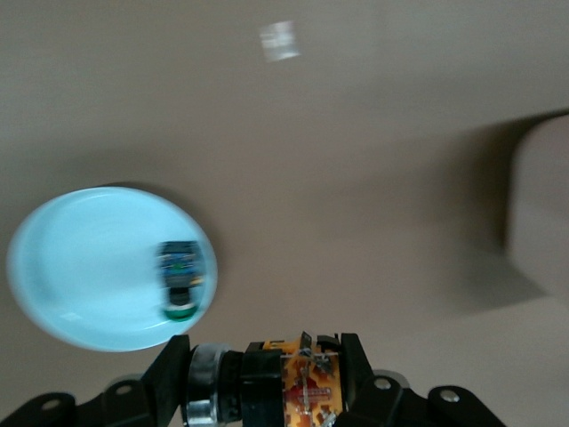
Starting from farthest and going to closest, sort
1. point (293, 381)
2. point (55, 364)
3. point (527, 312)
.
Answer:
point (527, 312), point (55, 364), point (293, 381)

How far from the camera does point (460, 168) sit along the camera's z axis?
38.6 cm

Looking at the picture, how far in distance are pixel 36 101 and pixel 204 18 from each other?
0.528 ft

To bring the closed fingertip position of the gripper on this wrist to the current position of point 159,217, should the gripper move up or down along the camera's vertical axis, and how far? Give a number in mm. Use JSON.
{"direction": "up", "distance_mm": 62}

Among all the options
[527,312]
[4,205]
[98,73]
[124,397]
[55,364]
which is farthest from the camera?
[527,312]

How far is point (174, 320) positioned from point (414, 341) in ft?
1.039

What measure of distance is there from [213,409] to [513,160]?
412 mm

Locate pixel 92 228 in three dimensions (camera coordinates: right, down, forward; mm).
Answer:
(-191, 10, 336)

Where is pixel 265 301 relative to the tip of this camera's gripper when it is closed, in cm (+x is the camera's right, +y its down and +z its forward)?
(-1.5, 3.6, 23.9)

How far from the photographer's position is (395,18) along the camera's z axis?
0.319 metres

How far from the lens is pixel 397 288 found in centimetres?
43.0

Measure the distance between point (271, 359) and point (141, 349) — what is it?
0.314 meters

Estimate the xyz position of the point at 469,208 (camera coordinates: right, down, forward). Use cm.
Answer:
(21.7, -1.1, 40.7)

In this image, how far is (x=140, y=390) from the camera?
0.110 meters

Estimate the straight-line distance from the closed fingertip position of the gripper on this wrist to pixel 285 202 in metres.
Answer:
0.216

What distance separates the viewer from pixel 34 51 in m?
0.281

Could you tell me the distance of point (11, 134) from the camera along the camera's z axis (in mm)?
299

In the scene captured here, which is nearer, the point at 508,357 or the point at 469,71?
the point at 469,71

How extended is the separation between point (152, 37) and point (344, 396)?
0.306m

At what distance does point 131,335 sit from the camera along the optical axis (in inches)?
14.89

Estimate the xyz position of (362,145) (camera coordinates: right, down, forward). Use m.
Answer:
(0.078, -0.075, 0.357)

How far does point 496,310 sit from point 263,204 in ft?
1.190

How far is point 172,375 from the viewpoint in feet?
0.433

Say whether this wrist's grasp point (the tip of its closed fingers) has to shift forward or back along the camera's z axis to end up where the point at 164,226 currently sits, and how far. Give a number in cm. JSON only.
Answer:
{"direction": "forward", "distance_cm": 18.3}

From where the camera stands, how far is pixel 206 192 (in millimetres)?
347

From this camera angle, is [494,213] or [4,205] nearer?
[4,205]

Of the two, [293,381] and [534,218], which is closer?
[293,381]
